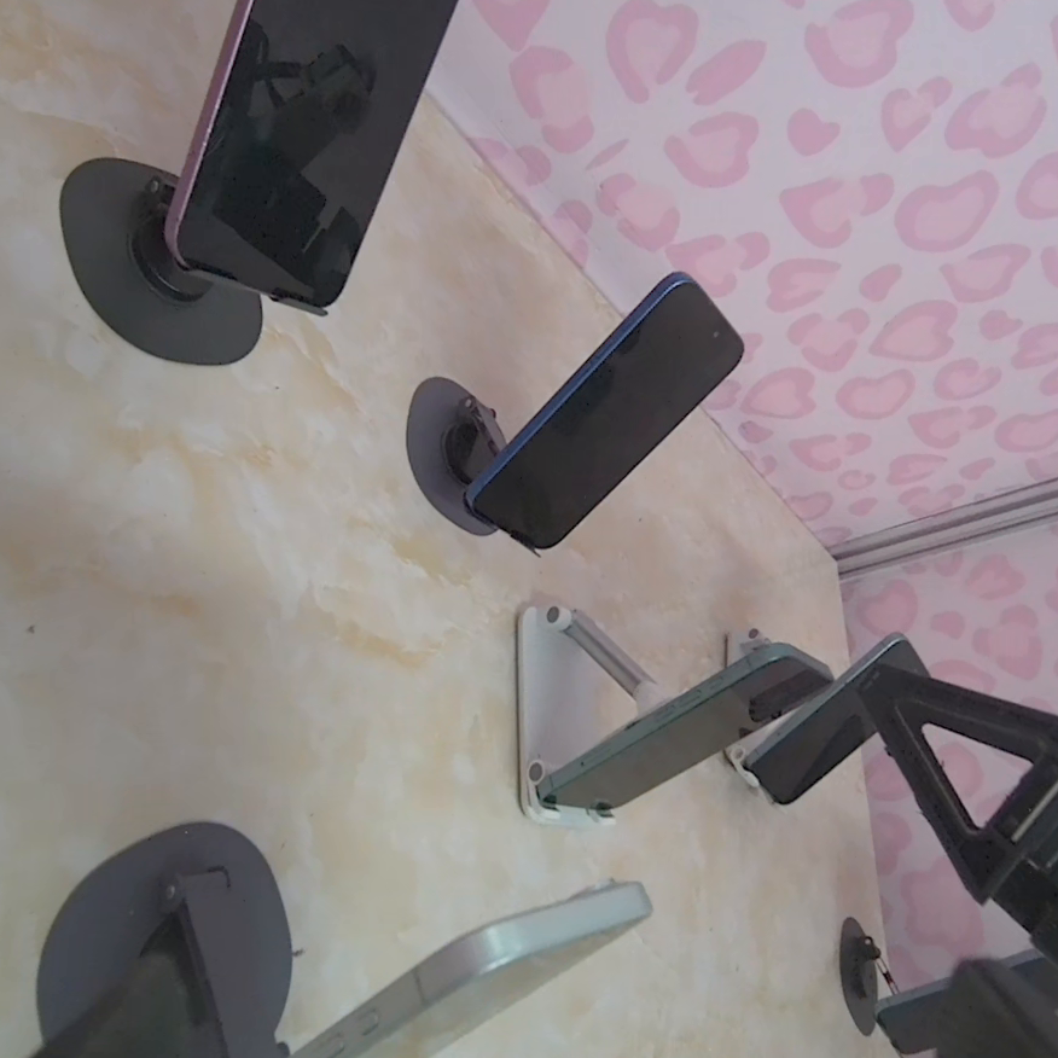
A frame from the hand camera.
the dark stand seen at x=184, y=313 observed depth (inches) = 13.2
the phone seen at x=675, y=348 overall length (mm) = 146
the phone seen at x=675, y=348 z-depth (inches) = 15.1
